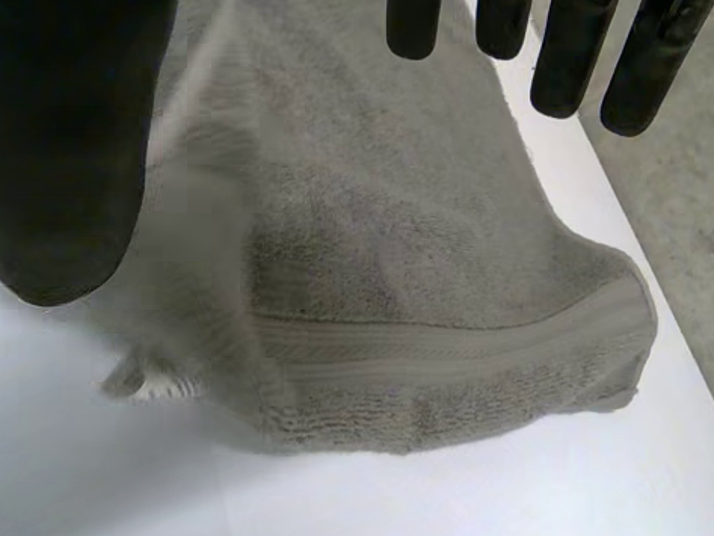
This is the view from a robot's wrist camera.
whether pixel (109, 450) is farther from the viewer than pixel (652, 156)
No

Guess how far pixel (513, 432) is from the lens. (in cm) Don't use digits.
Thirty-four centimetres

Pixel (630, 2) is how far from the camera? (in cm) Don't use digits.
Sixty-two centimetres

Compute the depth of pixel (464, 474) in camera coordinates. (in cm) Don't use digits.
Thirty centimetres

